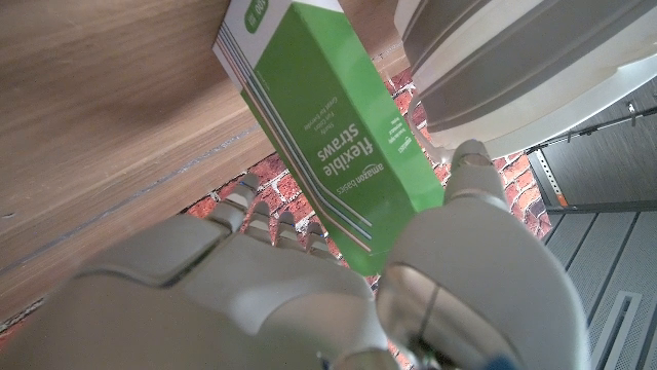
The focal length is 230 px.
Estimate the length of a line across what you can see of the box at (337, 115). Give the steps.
True size ≈ 8.7 cm
Edge pixels: (279, 153), (384, 86)
Apparent size = √((384 - 279)² + (153 - 86)²) = 125 px
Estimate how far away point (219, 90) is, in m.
0.22
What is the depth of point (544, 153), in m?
1.85
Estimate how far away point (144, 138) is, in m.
0.21
